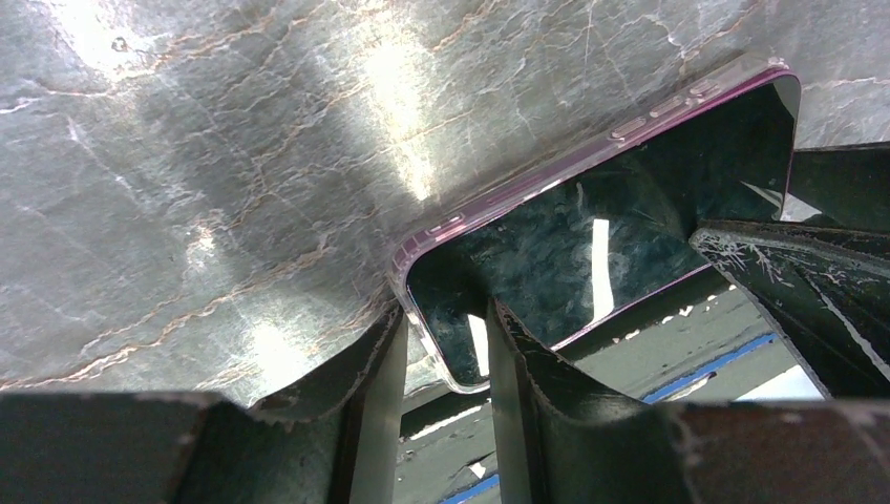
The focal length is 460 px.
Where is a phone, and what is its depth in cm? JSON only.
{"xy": [564, 244], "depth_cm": 15.0}
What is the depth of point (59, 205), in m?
0.097
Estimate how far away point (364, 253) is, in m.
0.134
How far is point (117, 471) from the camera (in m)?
0.030
